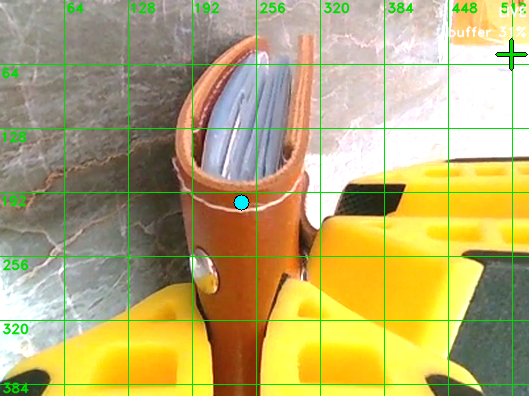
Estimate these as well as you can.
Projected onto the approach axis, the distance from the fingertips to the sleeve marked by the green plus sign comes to 16 centimeters.
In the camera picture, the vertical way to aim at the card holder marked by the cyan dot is up.
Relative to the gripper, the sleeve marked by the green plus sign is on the right.
